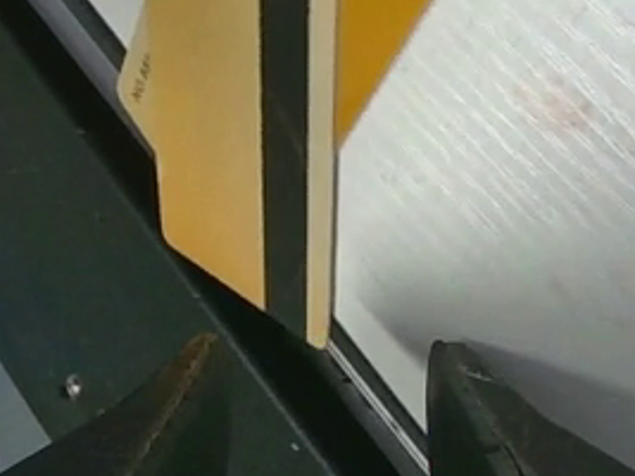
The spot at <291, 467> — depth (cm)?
20.1cm.
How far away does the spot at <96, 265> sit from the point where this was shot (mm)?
243mm.
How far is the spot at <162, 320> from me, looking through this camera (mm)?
224mm.
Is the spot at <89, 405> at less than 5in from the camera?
No.
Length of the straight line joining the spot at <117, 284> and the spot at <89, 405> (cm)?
5.7cm.
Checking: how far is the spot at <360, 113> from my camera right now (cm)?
14.9cm.
